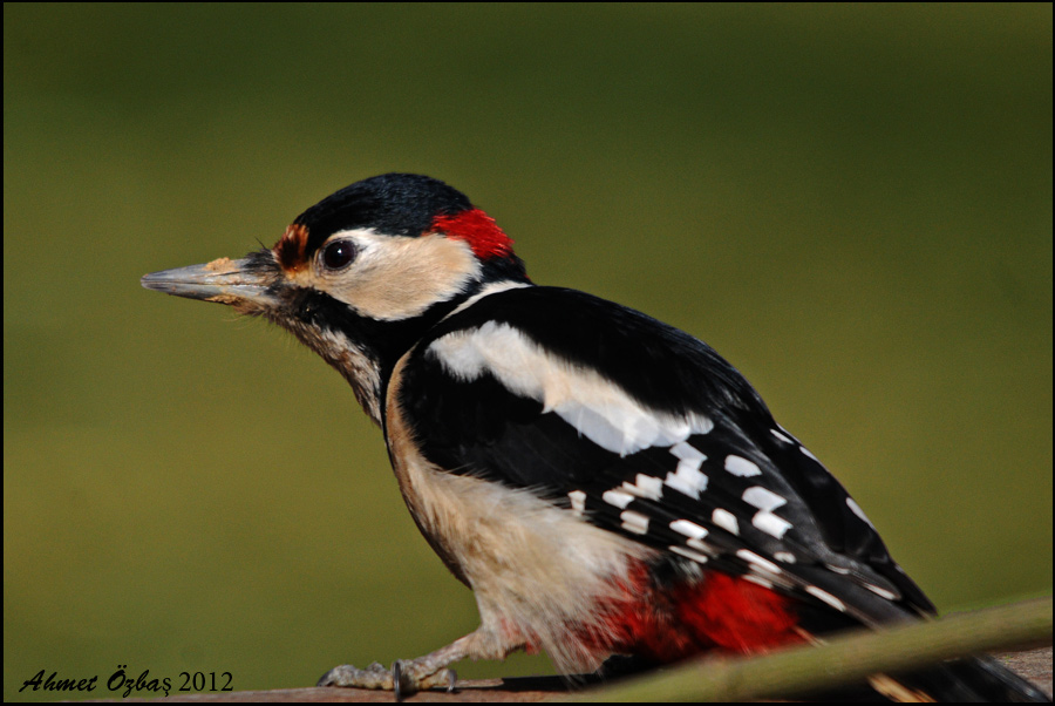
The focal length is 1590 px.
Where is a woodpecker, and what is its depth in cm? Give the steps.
Pixel: (571, 455)
Endpoints: (261, 251), (1042, 694)
Size in the image = √((1042 - 261)² + (694 - 251)²) = 898 px
True size ≈ 14.5 cm
Distance = focal length · true size / size in the image = 1590 · 14.5 / 898 = 25.7 cm
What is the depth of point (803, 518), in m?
0.24
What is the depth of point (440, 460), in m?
0.26
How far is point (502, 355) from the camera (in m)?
0.26
